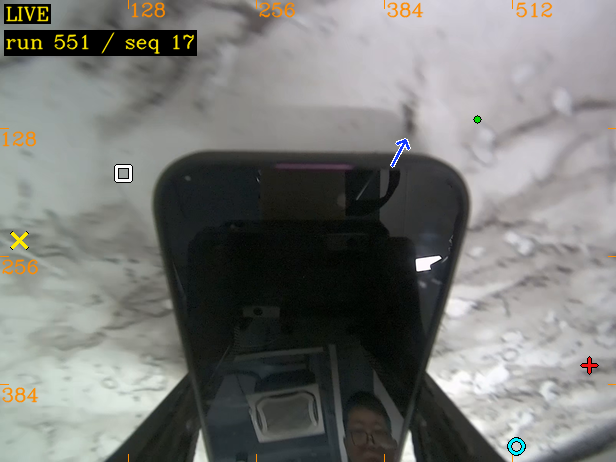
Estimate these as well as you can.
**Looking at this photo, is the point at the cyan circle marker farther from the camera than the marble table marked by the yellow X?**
yes

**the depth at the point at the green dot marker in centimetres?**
6.7

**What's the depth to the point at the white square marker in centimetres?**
7.0

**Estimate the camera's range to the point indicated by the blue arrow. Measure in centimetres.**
6.8

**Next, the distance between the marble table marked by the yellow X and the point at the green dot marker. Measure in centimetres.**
13.6

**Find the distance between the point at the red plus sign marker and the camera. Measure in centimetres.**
9.6

